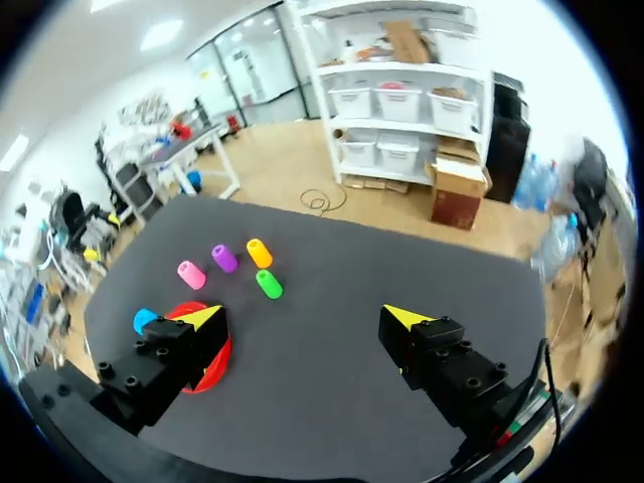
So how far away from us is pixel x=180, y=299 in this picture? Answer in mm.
About 385 millimeters from the camera.
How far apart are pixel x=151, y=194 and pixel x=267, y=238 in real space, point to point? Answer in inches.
Around 61.7 inches, point to point.
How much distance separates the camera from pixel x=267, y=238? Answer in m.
0.450 meters or so.
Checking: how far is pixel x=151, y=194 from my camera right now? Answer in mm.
1375 millimeters from the camera.
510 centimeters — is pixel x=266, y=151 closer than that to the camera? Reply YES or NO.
YES.
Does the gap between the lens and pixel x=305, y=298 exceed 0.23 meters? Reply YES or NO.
YES.
